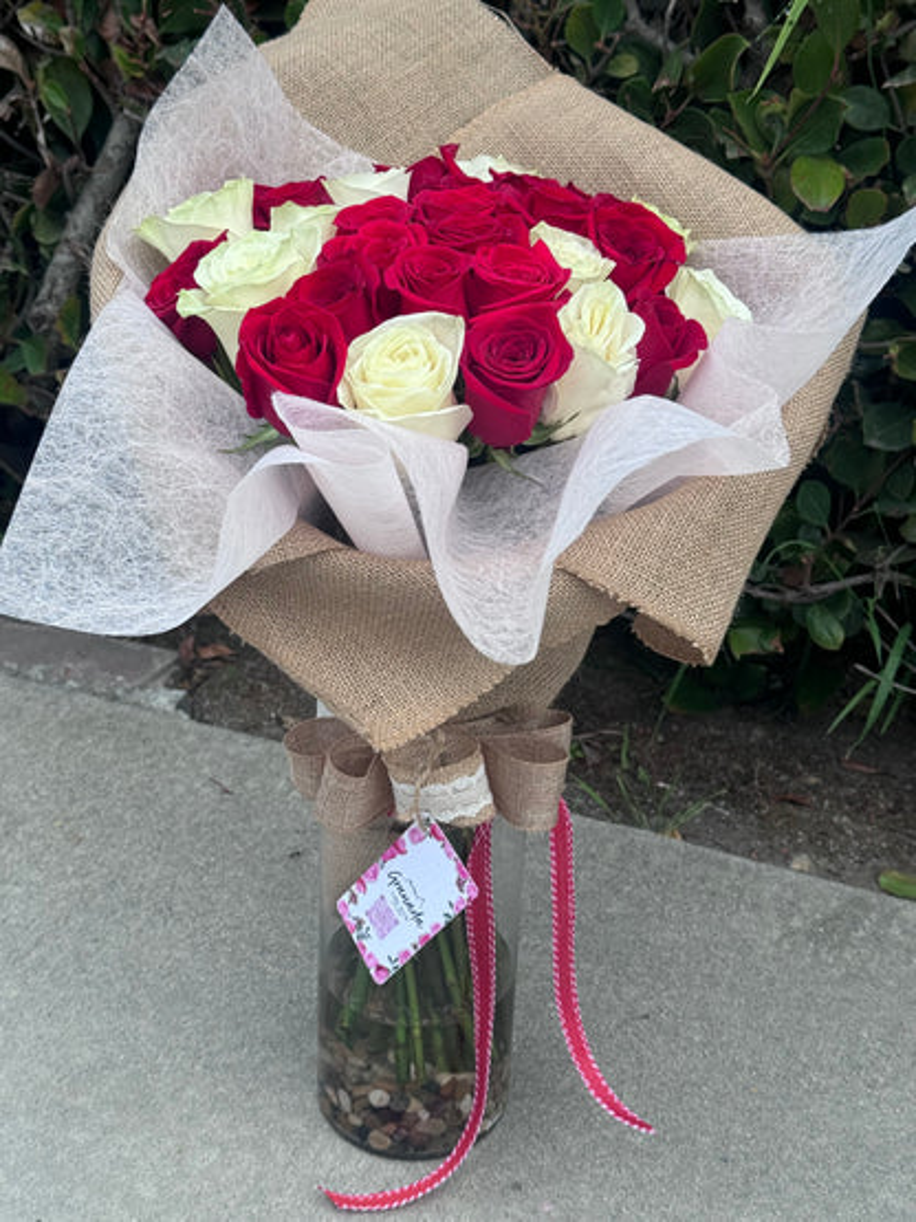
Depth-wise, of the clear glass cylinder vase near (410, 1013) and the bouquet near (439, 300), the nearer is the bouquet.
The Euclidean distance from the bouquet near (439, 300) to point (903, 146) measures 0.70 m.
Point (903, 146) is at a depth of 1.74 m.
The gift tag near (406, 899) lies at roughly 1.36 m from the camera.
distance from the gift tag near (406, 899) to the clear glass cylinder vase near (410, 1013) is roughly 0.11 m
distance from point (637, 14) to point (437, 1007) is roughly 0.91 m
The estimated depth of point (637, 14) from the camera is 1.85 m.
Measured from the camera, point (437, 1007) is 1.43 m away.
